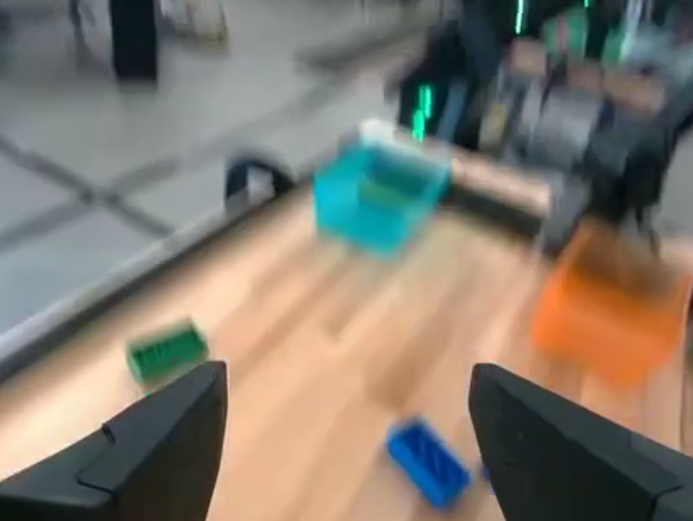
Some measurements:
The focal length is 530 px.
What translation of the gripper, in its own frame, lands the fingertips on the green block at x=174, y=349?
left 12.7 centimeters / down 13.9 centimeters / forward 31.0 centimeters
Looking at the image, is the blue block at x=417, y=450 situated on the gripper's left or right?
right
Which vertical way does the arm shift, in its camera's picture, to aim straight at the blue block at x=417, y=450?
down
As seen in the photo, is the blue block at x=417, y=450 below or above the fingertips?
below
